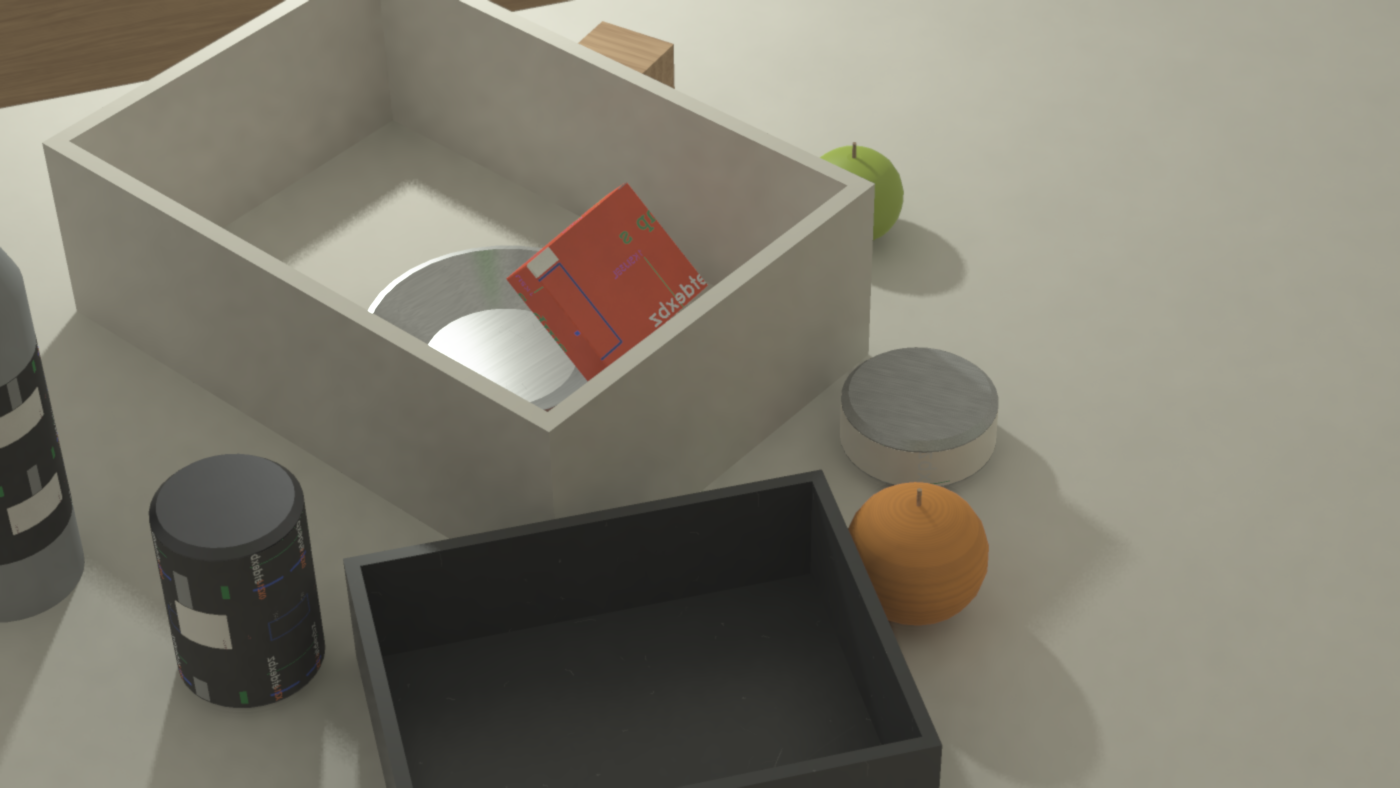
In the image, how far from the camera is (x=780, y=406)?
1.51 meters

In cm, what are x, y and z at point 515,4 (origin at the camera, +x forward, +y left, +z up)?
(318.3, 21.3, 44.9)

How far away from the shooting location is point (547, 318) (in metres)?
1.50

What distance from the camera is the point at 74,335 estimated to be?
1588 mm

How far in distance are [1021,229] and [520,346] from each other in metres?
0.32

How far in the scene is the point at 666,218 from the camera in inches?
63.29

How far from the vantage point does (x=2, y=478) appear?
1355 millimetres

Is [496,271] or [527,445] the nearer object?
[527,445]

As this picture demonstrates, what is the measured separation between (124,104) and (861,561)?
516mm

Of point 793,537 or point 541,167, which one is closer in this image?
point 793,537

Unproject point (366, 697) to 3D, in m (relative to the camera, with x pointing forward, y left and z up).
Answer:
(1.362, 0.165, -0.150)

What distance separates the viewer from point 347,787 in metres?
1.33

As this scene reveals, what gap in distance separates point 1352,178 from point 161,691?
78.7 cm

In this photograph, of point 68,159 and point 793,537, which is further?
point 68,159

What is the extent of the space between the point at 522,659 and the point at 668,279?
249 millimetres

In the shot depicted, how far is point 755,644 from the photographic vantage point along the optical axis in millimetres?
1391

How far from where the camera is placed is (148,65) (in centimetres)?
309.8

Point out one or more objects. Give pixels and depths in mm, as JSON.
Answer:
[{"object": "box", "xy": [607, 281], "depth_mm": 1502}]
